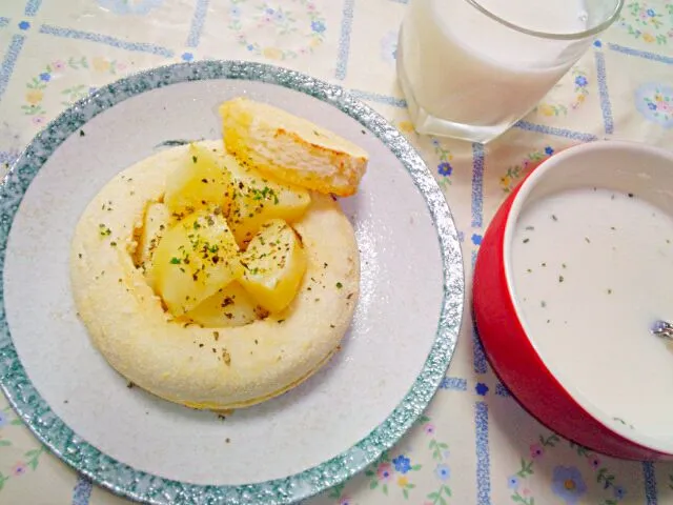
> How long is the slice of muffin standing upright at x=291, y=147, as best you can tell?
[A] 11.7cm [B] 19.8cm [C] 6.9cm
[C] 6.9cm
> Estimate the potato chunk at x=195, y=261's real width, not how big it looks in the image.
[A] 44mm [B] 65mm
[A] 44mm
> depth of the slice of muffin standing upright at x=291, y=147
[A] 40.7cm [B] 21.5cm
[A] 40.7cm
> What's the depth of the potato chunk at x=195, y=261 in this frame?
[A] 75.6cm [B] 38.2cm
[B] 38.2cm
